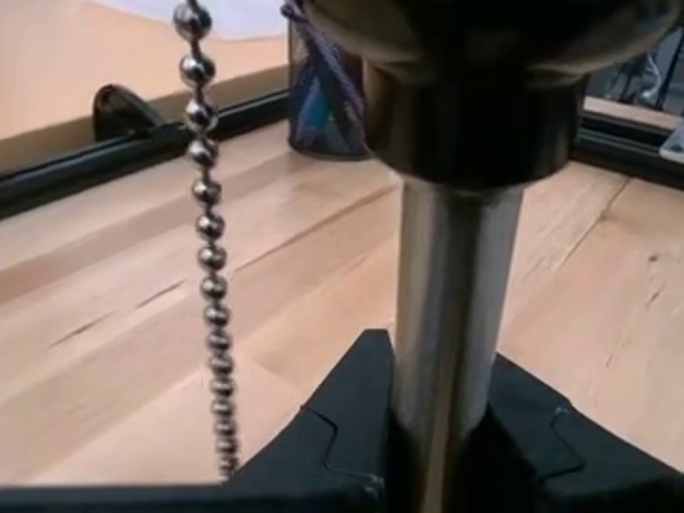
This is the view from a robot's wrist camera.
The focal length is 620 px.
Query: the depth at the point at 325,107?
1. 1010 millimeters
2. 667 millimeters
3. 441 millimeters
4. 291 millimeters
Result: 3. 441 millimeters
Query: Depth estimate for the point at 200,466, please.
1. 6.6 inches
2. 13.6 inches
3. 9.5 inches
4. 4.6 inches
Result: 3. 9.5 inches
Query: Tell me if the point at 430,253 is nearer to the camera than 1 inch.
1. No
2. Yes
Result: 1. No
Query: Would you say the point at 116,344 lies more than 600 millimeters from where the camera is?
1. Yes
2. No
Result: 2. No
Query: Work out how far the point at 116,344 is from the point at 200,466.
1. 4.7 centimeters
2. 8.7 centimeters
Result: 2. 8.7 centimeters
